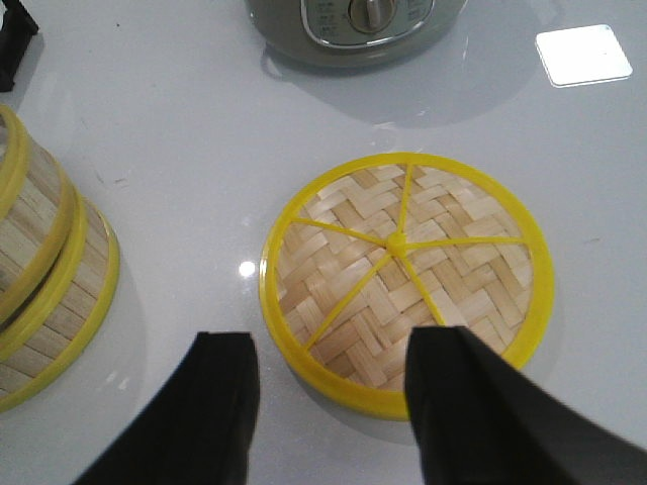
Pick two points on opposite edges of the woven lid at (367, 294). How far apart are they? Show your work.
Actual span ≈ 21.9 cm
Opposite edges: (274, 337), (533, 219)
Apparent span = √((533 − 274)² + (337 − 219)²) = 285 px
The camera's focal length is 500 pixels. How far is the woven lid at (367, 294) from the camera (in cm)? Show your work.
Distance from the camera = focal length × actual span / apparent span = 500 × 21.9 / 285 = 38.4 cm
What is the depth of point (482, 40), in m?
0.535
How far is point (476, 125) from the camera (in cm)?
47.3
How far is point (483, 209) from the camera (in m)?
0.393
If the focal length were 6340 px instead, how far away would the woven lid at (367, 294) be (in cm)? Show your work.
Distance from the camera = focal length × actual span / apparent span = 6340 × 21.9 / 285 = 487.2 cm
